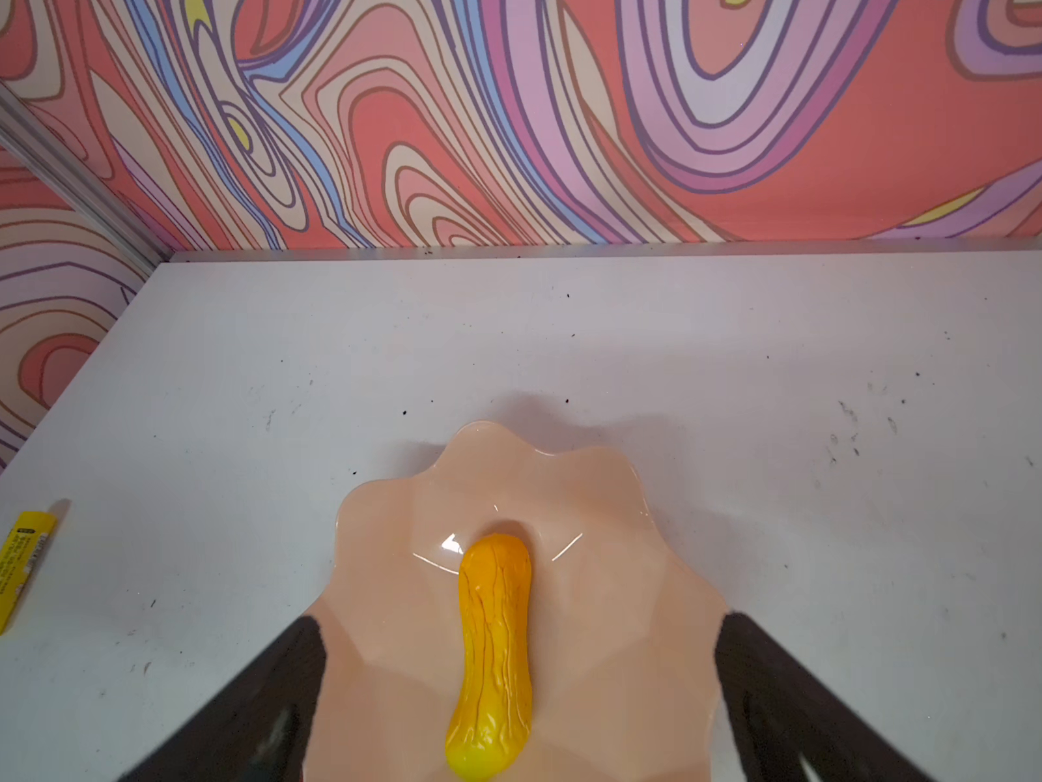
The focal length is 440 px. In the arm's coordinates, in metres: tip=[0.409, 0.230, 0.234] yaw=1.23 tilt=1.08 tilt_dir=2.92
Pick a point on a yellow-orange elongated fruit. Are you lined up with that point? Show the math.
Yellow-orange elongated fruit: at (495, 644)
Where the gripper would land if it went straight down: (583, 683)
Error right in the image: about -0.045 m
Error up in the image: about 0.017 m
Image right, in the arm's axes = (cos(yaw), sin(yaw)) = (cos(1.23), sin(1.23)) = (0.334, 0.942)
Image up, in the arm's axes = (-sin(yaw), cos(yaw)) = (-0.942, 0.334)
Move = error right * image right + error up * image up = -0.045 * (0.334, 0.942) + 0.017 * (-0.942, 0.334) = (-0.031, -0.037) m
Goal = tip + move = (0.409, 0.230) + (-0.031, -0.037) = (0.378, 0.193) m
Distance to move = sqrt((-0.031)^2 + (-0.037)^2) = 0.048 m
Lined up (within 0.02 m)? 0.048 >= 0.02, so no
